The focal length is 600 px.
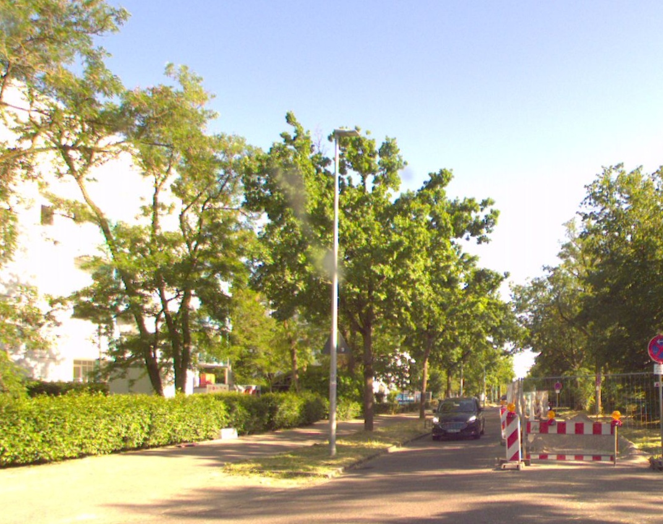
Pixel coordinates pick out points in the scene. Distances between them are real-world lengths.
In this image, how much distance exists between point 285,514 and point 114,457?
30.0 ft

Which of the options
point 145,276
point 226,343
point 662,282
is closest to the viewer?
point 662,282

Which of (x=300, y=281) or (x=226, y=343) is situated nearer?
(x=300, y=281)

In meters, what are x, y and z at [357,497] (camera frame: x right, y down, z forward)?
(0.37, 3.69, 9.46)

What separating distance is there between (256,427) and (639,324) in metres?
16.1

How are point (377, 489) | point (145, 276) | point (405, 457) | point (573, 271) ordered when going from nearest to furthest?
point (377, 489) → point (405, 457) → point (145, 276) → point (573, 271)

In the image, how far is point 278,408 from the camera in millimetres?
26514

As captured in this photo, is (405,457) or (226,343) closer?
(405,457)

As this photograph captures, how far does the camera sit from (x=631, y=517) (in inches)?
251

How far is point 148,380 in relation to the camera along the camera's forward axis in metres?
33.5

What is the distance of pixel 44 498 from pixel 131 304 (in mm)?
15269

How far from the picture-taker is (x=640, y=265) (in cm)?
1955

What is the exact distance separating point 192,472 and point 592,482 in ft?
27.6

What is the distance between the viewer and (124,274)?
81.1ft

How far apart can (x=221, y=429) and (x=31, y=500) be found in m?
11.6

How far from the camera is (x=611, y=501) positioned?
752 centimetres

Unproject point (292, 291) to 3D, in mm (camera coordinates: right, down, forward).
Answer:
(-1322, 1194, 25349)

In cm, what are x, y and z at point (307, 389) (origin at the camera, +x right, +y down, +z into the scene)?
(-132, 751, 3723)

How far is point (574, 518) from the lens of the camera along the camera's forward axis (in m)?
6.48

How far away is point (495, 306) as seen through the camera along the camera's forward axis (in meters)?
38.4

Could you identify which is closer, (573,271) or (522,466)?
(522,466)

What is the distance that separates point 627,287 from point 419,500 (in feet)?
46.3

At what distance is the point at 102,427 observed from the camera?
1628 cm
